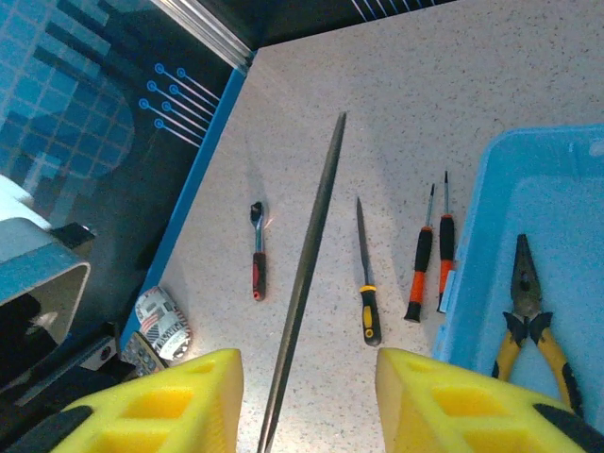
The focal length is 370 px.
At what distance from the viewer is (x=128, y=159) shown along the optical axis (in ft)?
2.244

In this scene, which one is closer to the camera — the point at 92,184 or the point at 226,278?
the point at 226,278

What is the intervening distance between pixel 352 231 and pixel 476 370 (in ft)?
0.646

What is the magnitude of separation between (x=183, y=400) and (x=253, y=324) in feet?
1.427

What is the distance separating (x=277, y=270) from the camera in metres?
0.497

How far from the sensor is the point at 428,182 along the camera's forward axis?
1.296 feet

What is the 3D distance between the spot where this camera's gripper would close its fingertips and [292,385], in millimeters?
359

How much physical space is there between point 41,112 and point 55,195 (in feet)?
0.436

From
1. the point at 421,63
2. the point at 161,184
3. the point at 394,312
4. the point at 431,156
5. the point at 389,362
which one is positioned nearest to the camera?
the point at 389,362

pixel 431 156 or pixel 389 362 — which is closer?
pixel 389 362

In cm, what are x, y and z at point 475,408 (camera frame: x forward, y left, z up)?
(7.1, -3.3, -3.4)

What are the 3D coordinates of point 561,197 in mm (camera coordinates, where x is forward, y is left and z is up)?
(307, -216, 27)

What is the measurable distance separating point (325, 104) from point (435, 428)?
53.8cm

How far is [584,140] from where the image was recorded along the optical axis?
0.258 m

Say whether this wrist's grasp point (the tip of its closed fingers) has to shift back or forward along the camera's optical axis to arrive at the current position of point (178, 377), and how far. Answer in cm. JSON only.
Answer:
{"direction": "back", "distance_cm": 1.8}

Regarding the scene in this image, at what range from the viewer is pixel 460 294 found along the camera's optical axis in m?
0.271

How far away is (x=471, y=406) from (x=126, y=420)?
63 mm

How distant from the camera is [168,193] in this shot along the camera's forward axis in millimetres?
749

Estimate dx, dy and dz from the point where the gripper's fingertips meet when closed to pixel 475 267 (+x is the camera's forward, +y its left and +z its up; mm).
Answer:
(194, -133, 5)

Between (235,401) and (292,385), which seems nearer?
(235,401)

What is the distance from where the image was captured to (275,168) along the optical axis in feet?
1.880

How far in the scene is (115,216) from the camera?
0.687m

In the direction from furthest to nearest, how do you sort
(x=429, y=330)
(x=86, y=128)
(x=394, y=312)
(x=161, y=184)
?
(x=161, y=184)
(x=86, y=128)
(x=394, y=312)
(x=429, y=330)

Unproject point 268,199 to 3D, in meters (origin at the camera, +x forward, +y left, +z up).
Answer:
(0.558, 0.053, 0.046)

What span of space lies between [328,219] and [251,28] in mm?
462

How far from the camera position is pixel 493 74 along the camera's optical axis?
15.26 inches

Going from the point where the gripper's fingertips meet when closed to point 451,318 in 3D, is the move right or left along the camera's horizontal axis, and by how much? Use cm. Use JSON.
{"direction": "right", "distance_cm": 10.6}
